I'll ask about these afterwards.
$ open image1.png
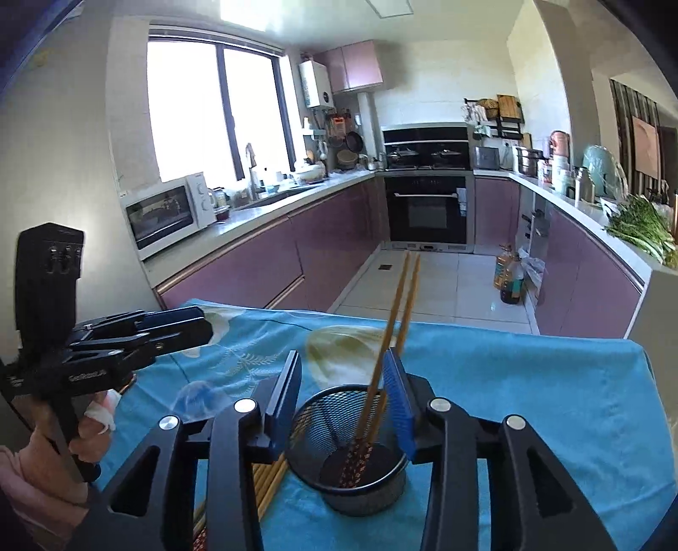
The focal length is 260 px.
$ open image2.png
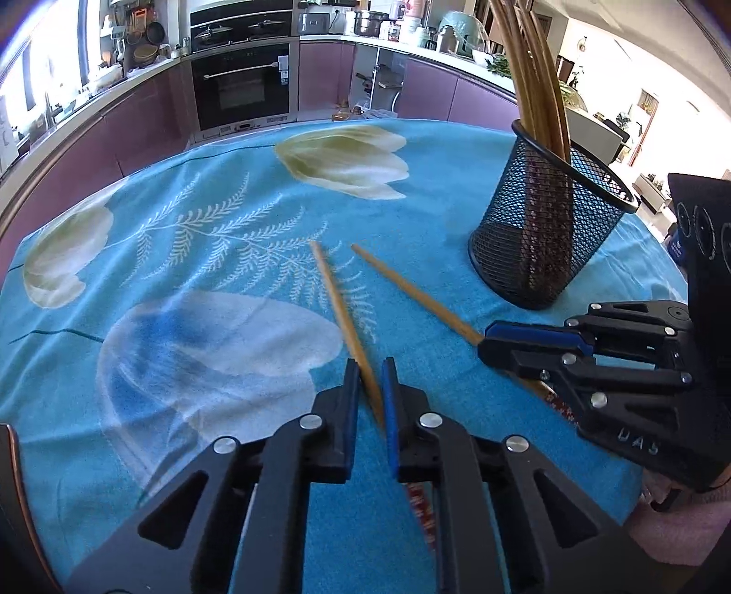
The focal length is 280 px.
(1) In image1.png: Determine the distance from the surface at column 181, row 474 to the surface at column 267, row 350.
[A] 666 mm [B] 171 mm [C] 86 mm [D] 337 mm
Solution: [D]
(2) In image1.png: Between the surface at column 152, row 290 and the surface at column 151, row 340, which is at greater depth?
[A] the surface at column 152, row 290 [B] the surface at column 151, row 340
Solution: [A]
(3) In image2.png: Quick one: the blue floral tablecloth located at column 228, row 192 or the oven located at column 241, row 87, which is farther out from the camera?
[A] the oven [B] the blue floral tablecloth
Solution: [A]
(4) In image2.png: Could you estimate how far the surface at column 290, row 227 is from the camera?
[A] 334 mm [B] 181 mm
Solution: [B]
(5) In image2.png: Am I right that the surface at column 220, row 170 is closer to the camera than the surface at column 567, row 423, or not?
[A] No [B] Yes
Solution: [A]
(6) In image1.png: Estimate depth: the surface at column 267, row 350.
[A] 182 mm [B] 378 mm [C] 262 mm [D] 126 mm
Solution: [B]
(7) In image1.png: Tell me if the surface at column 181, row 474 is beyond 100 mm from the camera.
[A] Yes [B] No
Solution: [B]
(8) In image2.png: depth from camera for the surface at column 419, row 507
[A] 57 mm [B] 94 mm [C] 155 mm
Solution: [B]
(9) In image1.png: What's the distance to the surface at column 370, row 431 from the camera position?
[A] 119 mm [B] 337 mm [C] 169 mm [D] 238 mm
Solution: [C]
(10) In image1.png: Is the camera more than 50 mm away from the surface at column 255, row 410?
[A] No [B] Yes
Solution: [B]
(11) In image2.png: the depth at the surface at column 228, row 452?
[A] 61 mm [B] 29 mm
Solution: [A]
